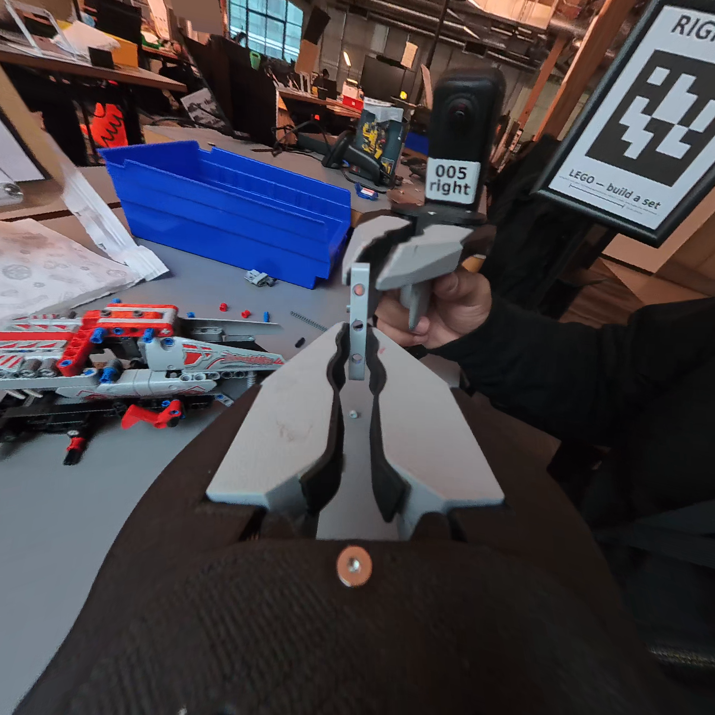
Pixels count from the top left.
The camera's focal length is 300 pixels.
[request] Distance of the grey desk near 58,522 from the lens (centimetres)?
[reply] 17.1 cm
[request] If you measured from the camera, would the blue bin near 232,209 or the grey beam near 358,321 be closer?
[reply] The grey beam
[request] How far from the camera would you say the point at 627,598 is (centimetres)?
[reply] 18.9 cm
